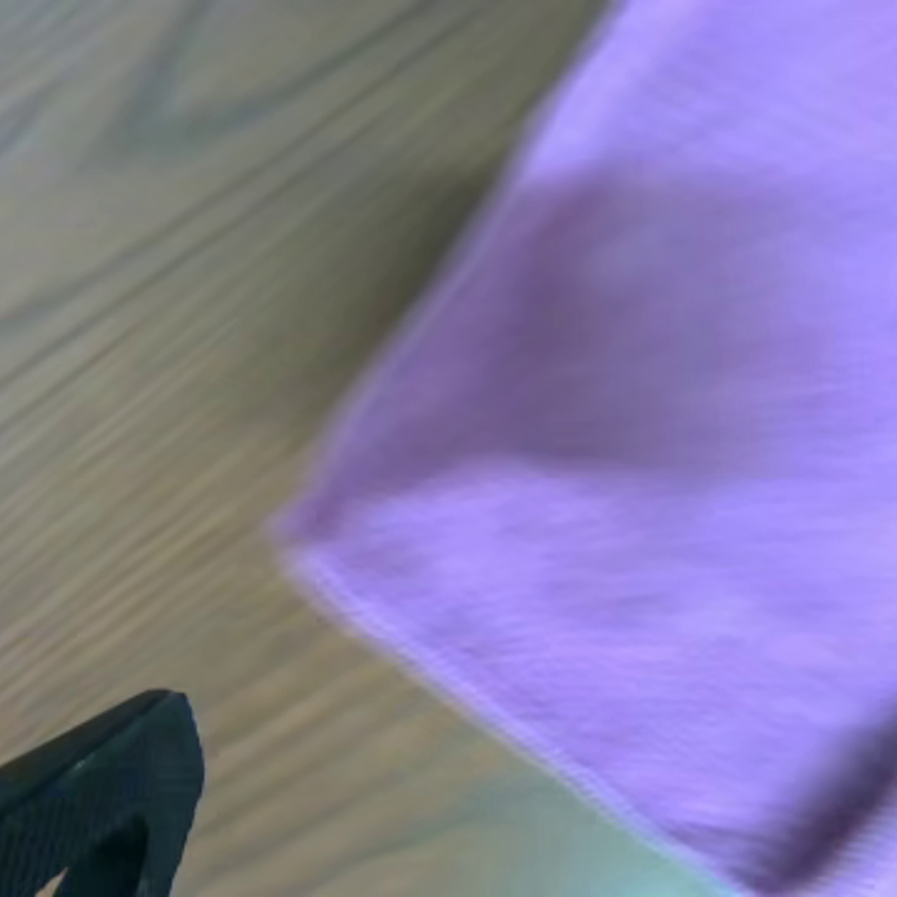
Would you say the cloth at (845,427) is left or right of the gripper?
From what I can see, right.
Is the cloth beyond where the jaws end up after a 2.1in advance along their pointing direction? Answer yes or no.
yes
